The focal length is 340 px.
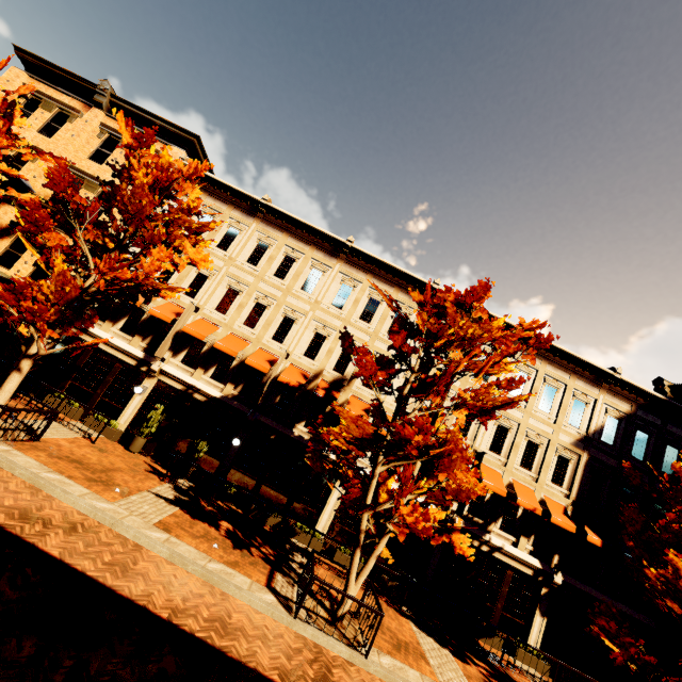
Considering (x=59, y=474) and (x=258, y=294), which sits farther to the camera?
(x=258, y=294)

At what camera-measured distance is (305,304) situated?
17.4m

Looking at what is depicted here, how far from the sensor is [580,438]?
655 inches

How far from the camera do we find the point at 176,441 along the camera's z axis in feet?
54.7

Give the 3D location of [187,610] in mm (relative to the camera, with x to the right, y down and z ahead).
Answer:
(-3163, 5527, 7004)

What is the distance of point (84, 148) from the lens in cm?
1836

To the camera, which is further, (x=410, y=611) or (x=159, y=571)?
(x=410, y=611)

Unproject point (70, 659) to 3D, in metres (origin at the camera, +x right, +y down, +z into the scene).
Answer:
(-3.83, 4.51, 4.83)

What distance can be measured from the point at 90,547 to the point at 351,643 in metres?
6.62

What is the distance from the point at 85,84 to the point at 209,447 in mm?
20743

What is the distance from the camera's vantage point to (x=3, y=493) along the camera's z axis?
763 centimetres

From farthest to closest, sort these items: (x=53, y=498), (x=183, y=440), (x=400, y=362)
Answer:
(x=183, y=440), (x=400, y=362), (x=53, y=498)

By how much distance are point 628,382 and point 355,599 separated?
16.9 m

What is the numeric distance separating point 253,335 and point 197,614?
1156 centimetres

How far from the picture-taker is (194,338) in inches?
652

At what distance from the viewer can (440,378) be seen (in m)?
9.77

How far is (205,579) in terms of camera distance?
8.33 metres

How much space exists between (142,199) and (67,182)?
178 cm

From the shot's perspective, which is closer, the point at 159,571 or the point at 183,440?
the point at 159,571

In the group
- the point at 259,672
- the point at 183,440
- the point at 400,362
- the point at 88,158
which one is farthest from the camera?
the point at 88,158

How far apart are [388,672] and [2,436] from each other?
11.8 metres

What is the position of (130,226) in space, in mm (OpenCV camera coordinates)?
(-6606, -3596, 10703)

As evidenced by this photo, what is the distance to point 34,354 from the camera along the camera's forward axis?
10.2 m
